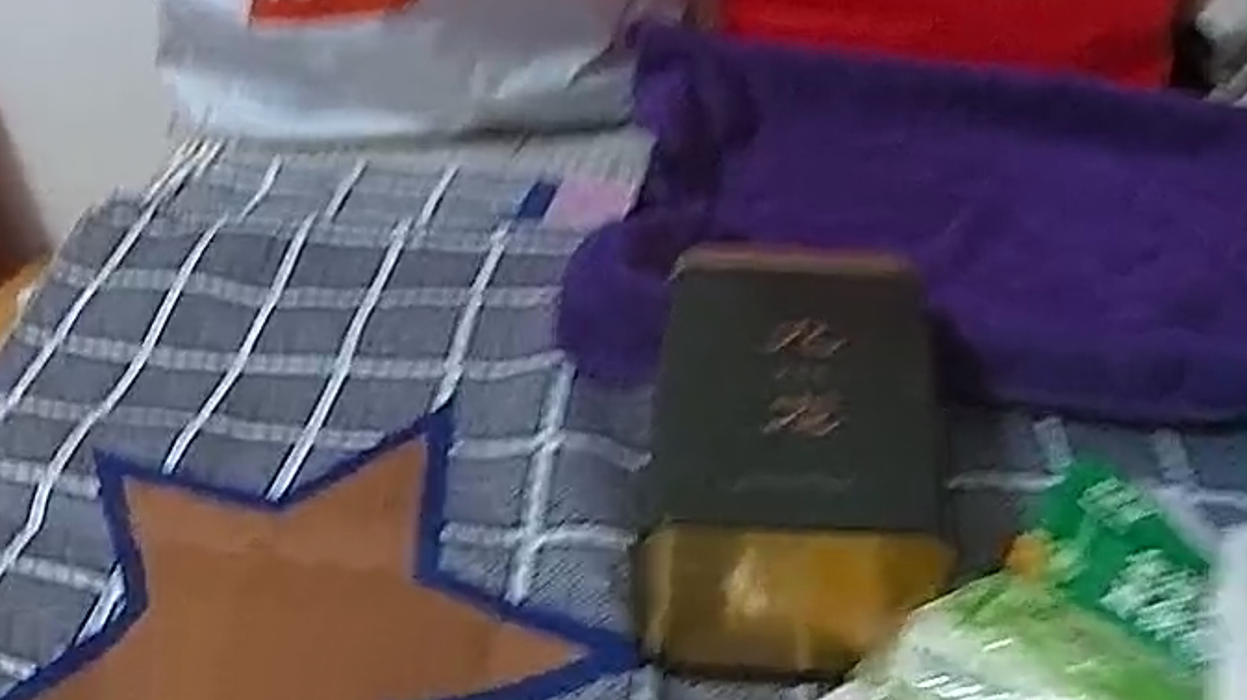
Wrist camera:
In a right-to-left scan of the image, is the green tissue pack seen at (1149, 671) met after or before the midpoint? before
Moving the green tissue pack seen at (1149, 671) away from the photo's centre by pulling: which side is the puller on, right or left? right
